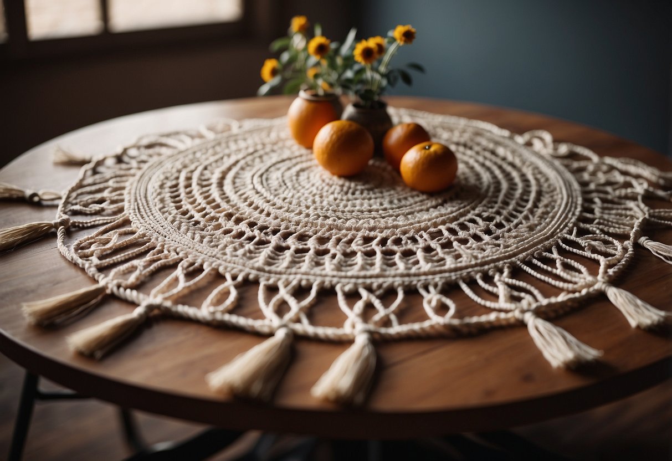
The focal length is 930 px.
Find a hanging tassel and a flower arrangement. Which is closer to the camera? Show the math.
Hanging tassel: pixel (255, 368), depth ~ 85.6 cm
Flower arrangement: pixel (337, 62), depth ~ 130.1 cm
Depths: 85.6 < 130.1
Answer: hanging tassel
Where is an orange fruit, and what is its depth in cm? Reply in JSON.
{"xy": [343, 148], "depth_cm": 117.4}
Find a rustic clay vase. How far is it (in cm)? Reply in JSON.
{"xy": [312, 115], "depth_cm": 126.6}
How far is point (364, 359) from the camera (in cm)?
86.9
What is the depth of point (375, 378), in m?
0.866
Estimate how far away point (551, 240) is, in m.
1.062
